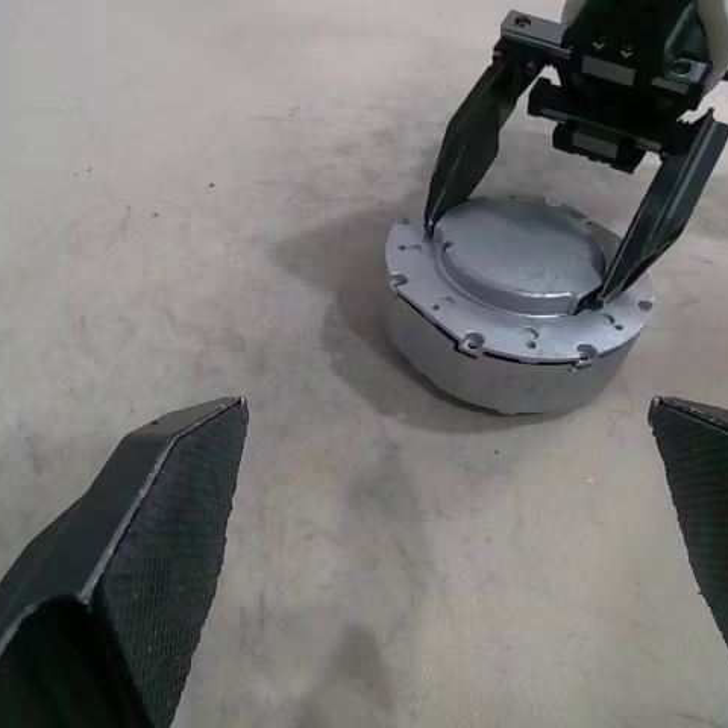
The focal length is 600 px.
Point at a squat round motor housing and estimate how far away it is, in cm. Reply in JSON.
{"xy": [490, 288], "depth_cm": 19.0}
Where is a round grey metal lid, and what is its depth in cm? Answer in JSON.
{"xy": [524, 257], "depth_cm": 20.1}
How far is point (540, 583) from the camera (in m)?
0.167
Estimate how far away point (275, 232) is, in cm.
25.9
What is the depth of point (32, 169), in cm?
28.2
